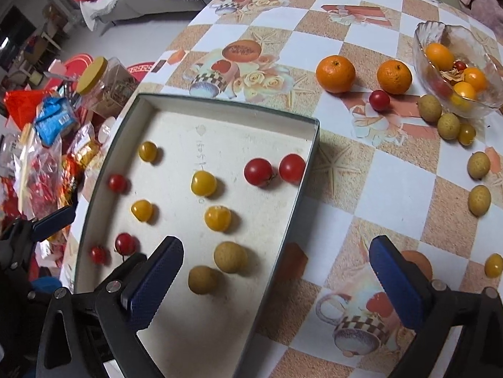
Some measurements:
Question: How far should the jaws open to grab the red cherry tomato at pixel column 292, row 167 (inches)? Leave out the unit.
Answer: 0.8

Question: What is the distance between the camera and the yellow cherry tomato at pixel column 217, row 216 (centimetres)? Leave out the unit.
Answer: 16.8

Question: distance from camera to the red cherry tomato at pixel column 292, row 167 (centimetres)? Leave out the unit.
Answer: 17.3

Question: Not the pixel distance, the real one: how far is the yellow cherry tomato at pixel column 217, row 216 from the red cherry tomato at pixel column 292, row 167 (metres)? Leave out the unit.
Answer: 0.069

